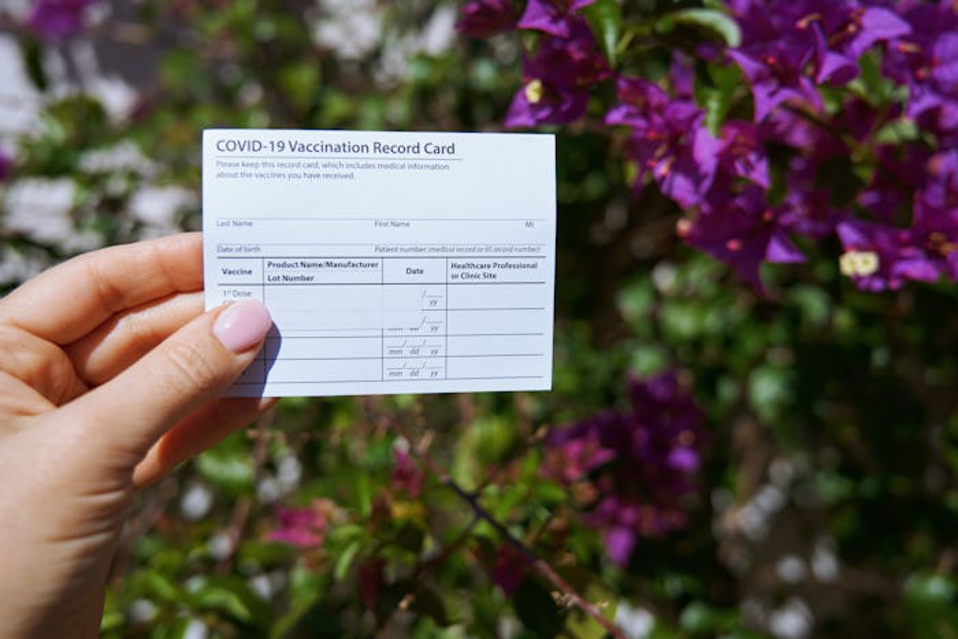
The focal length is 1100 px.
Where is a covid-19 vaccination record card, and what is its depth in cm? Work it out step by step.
Position in the image: (386, 256)
Edges: (203, 226), (553, 286)
Span in pixels = sqrt((553 - 203)^2 + (286 - 226)^2) = 355 px
Physical span: about 10.2 cm
Depth = focal length * physical span / span in pixels = 1100 * 10.2 / 355 = 31.6 cm
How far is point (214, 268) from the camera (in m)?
0.308
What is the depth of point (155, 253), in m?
0.332
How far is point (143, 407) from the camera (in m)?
0.286
